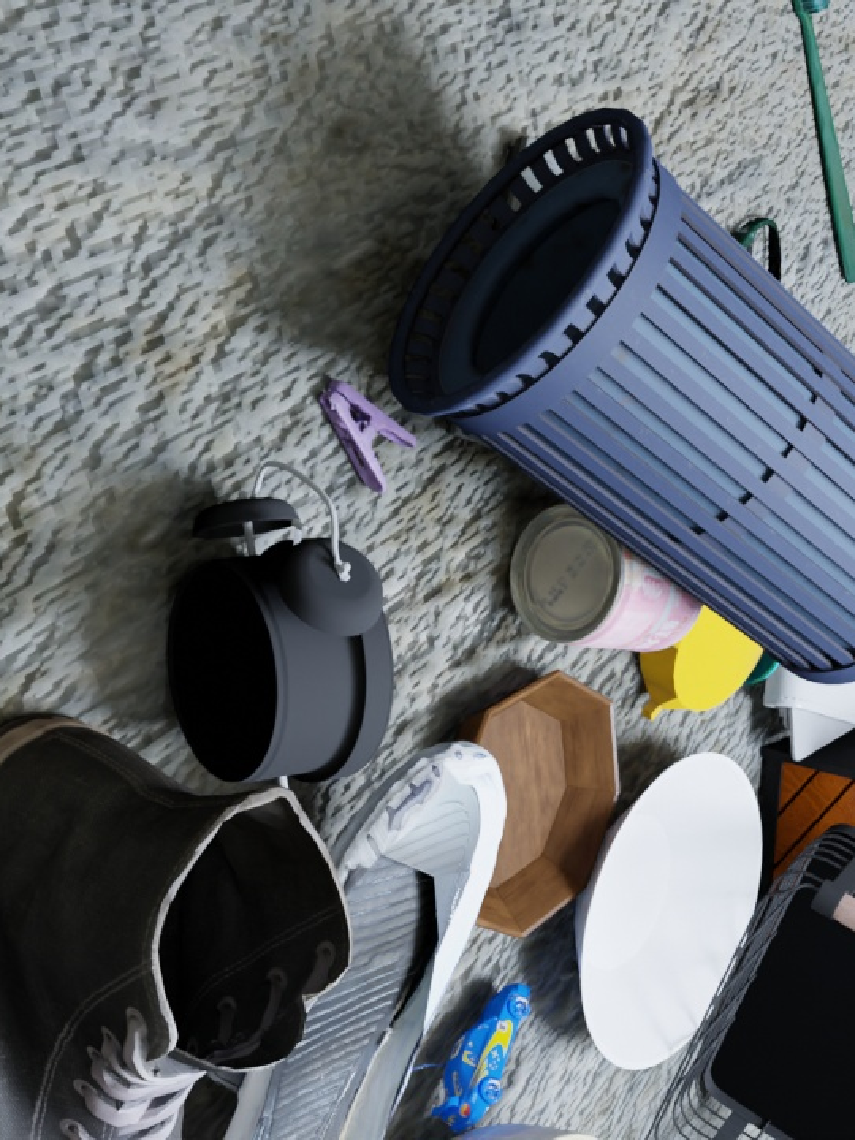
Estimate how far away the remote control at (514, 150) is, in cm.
64.2
